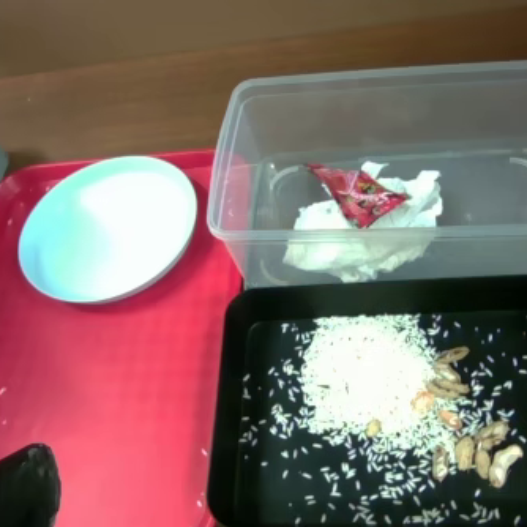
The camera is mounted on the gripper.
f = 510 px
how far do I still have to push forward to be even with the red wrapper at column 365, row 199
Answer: 36.6cm ahead.
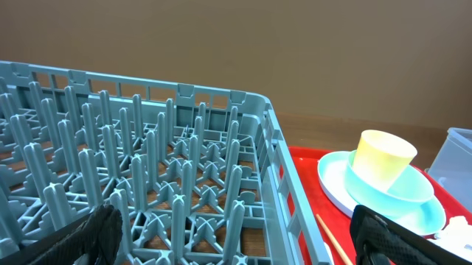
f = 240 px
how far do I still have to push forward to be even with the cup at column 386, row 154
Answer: 21.4cm ahead.
